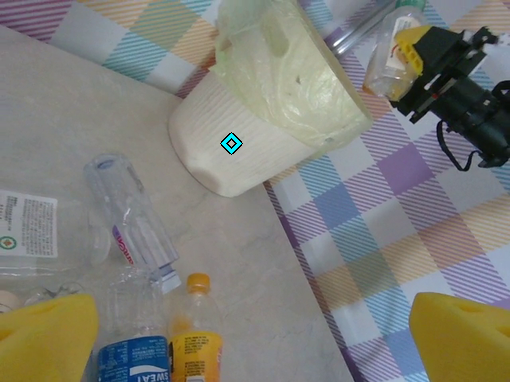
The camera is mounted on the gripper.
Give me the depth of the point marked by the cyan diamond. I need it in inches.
20.3 inches
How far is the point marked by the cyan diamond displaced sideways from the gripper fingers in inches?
1.2 inches to the left
